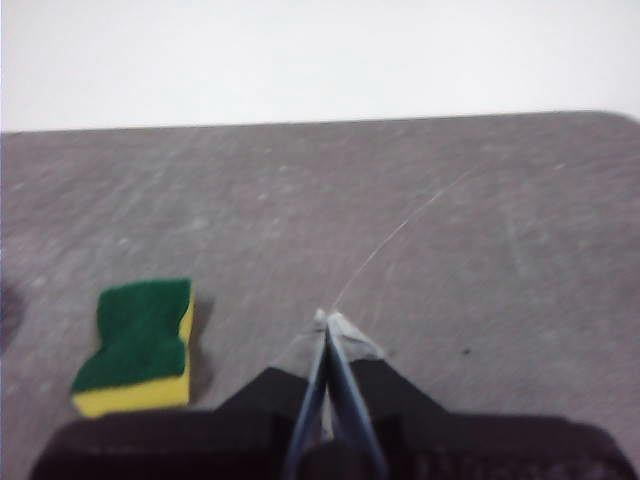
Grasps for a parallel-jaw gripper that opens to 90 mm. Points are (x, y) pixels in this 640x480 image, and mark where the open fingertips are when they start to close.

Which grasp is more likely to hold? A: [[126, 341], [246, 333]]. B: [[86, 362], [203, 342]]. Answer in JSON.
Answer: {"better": "B", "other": "finger_hits_object"}

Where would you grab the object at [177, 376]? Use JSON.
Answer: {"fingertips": [[83, 354], [210, 330]]}

